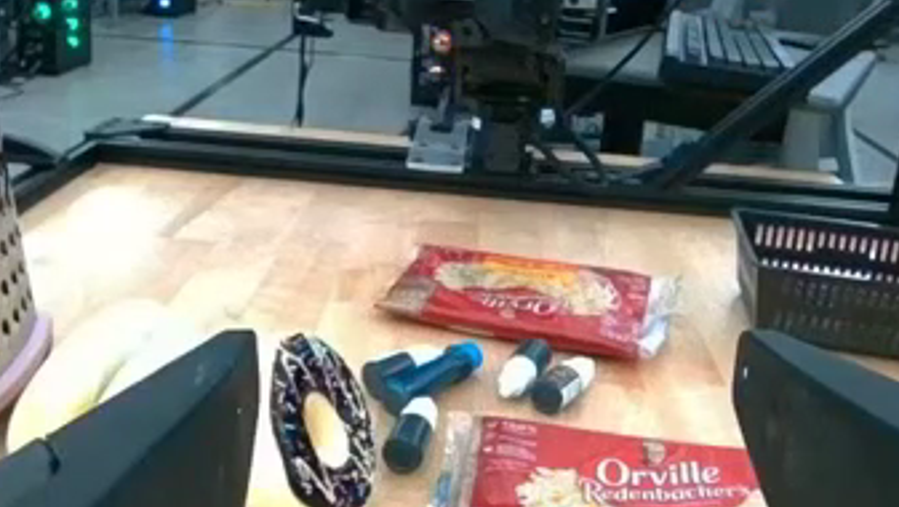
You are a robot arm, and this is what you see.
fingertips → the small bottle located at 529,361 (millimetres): 358
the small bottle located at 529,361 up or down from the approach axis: down
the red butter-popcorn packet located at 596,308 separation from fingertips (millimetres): 434
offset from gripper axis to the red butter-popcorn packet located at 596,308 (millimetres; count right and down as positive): [99, 182]
